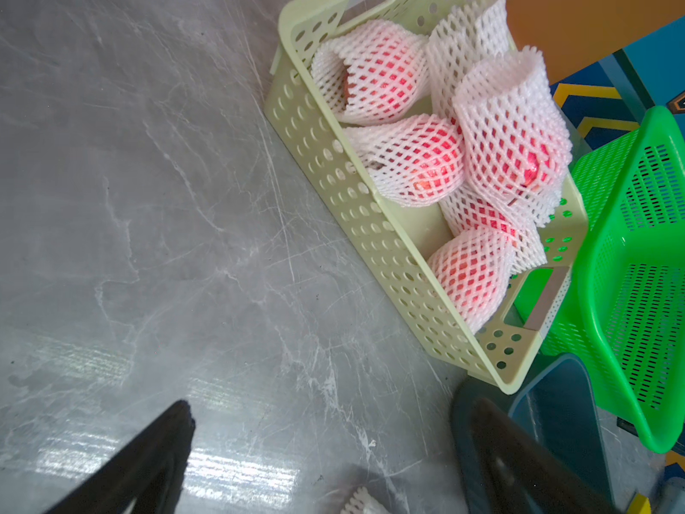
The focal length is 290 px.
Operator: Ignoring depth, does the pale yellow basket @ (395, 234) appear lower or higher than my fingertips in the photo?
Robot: higher
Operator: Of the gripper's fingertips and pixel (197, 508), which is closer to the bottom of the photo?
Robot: pixel (197, 508)
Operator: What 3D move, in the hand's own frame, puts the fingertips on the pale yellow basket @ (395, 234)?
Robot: 4.2 cm to the right, 1.0 cm up, 11.8 cm forward
